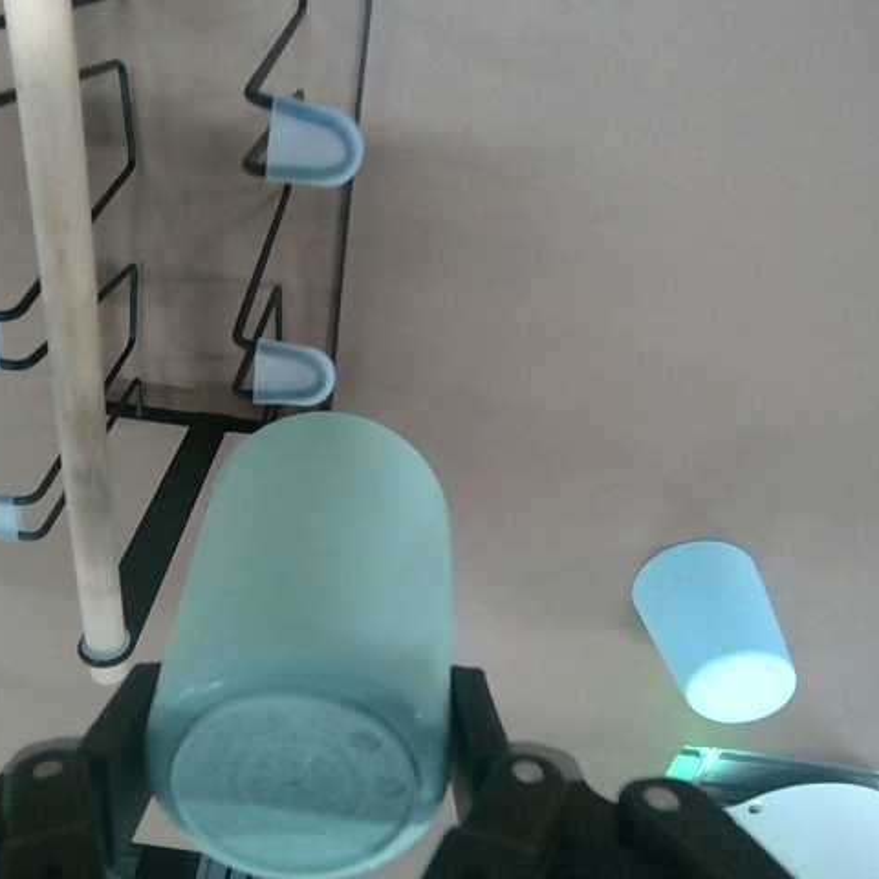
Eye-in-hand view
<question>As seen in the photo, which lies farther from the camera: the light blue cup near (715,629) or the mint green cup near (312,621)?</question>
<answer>It's the light blue cup.</answer>
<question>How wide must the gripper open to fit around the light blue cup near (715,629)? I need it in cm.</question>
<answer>Around 6.7 centimeters, I'd say.</answer>
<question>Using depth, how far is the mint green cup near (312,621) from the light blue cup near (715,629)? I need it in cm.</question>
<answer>Roughly 33.3 centimeters.</answer>
